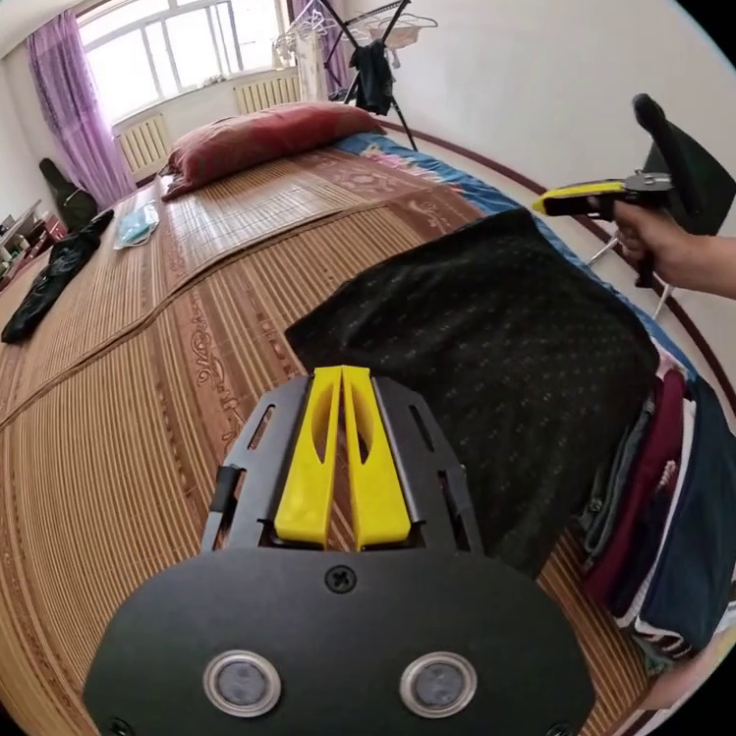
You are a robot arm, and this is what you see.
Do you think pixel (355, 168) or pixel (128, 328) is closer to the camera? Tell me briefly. Pixel (128, 328) is closest.
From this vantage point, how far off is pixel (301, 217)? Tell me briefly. Close to 0.569 m.
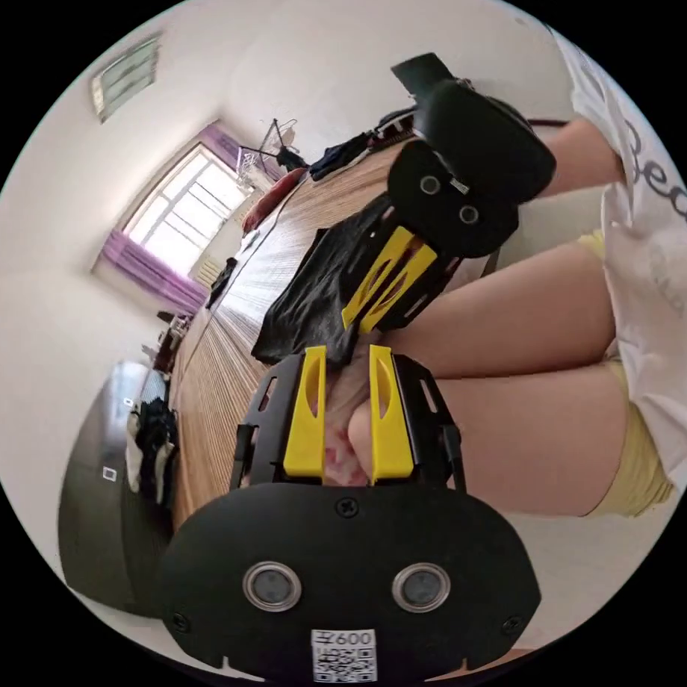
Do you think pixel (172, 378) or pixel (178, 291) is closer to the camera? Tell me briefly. Pixel (172, 378) is closest.
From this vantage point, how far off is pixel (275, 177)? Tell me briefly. Close to 3.202 m.
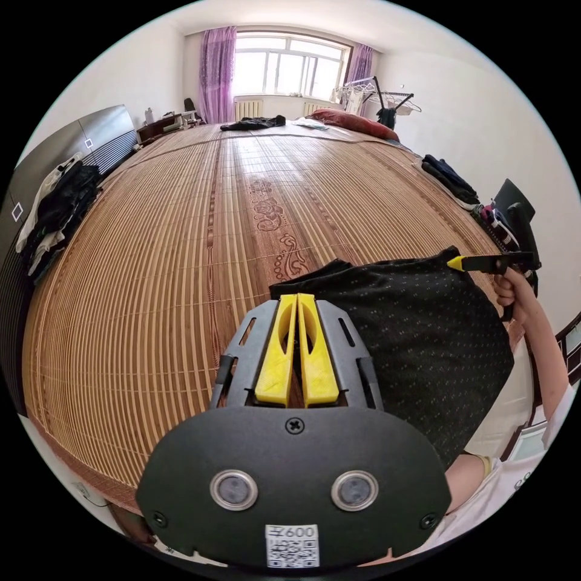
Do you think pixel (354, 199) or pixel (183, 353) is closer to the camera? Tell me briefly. Pixel (183, 353) is closest.
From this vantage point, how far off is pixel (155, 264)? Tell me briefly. Close to 0.233 m.
